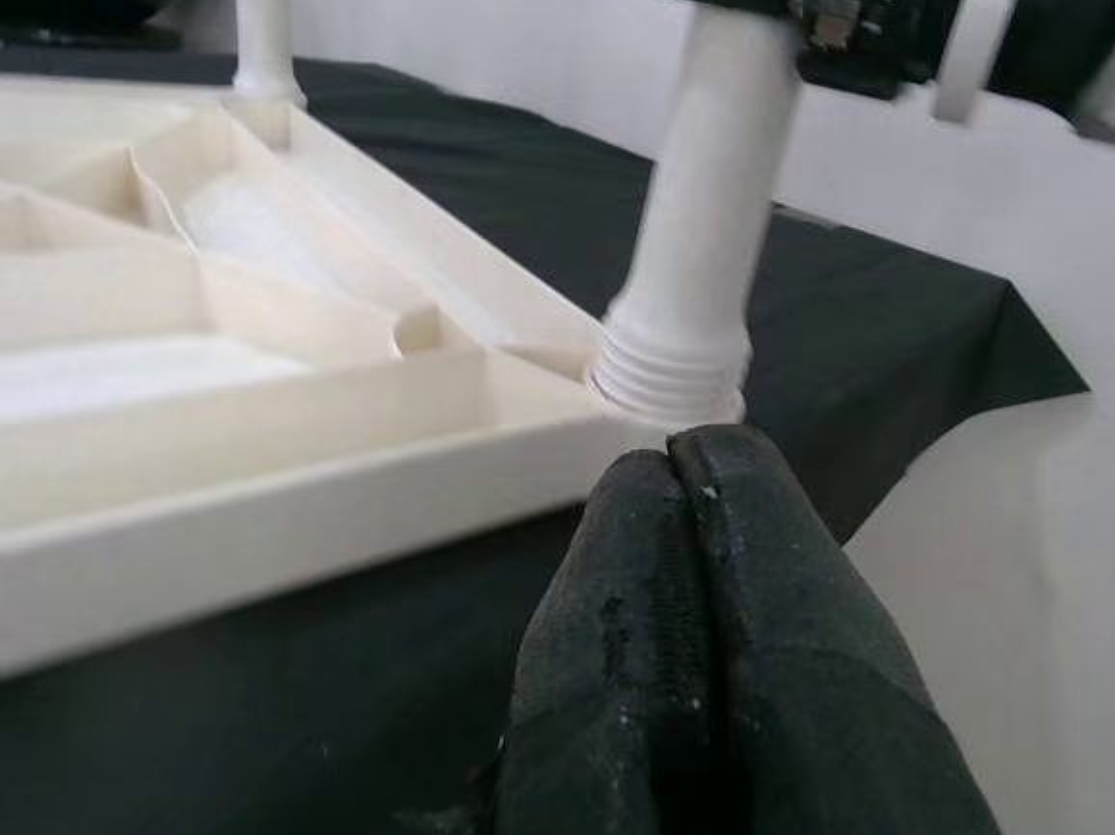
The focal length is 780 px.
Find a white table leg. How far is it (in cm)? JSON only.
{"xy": [676, 353], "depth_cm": 26.4}
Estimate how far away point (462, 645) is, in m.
0.196
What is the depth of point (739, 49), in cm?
22.4
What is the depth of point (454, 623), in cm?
20.1
